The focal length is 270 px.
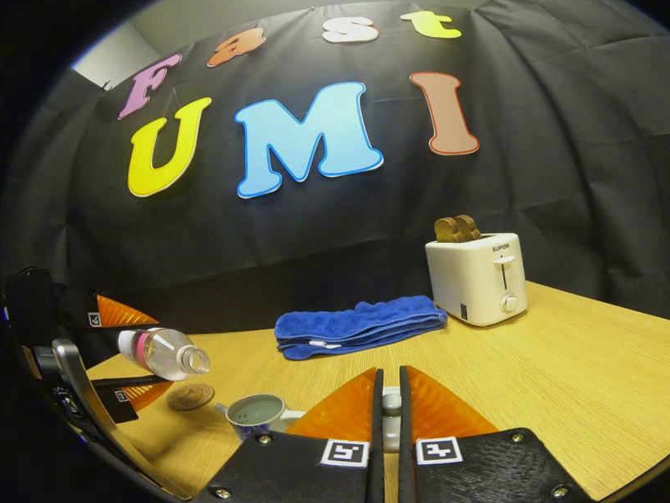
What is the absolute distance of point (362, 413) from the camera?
0.295 feet

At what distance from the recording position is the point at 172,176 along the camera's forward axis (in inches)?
24.13

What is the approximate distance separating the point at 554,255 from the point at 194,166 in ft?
3.451

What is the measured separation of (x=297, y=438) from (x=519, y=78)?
1039 millimetres

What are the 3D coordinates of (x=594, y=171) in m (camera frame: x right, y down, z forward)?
(0.671, -0.259, 0.408)

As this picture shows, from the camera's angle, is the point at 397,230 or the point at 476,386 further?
the point at 397,230

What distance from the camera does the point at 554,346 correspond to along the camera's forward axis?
235 millimetres

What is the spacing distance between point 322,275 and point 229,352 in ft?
0.994

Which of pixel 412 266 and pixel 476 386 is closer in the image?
pixel 476 386

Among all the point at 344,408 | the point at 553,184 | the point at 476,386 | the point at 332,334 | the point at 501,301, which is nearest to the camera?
the point at 344,408

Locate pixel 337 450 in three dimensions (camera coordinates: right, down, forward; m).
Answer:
(-0.004, 0.070, 0.060)

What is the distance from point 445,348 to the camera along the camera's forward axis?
34.4 cm

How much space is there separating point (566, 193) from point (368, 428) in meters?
0.784

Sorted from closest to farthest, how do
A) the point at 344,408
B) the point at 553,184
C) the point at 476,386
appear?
1. the point at 344,408
2. the point at 476,386
3. the point at 553,184

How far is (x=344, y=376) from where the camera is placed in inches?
13.23

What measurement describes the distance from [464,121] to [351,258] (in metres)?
0.558

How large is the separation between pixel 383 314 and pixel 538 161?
643mm

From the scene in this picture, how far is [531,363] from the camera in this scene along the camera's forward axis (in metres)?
0.223

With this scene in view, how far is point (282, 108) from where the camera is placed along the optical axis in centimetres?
63.3

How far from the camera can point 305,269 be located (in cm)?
63.4

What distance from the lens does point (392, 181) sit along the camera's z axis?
0.611 meters

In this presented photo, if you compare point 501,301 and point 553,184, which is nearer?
point 501,301

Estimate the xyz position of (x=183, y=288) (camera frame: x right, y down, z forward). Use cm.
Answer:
(-44.0, 11.3, 65.7)
